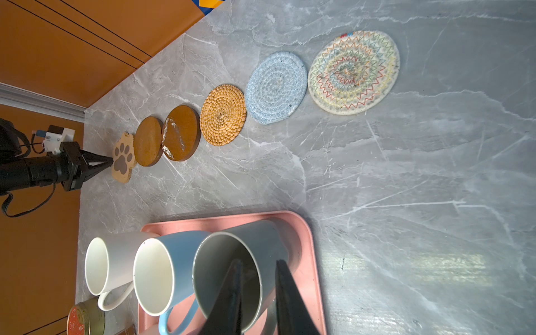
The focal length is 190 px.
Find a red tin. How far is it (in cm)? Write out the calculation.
Position in the image: (77, 320)
Opposite edges: (68, 315), (105, 315)
Span in pixels = 105 - 68 = 37 px
Real span ~ 9.5 cm
Distance = focal length * real span / span in pixels = 190 * 9.5 / 37 = 48.8 cm
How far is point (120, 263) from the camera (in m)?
0.30
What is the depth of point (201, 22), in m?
0.41
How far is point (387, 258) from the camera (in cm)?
20.8
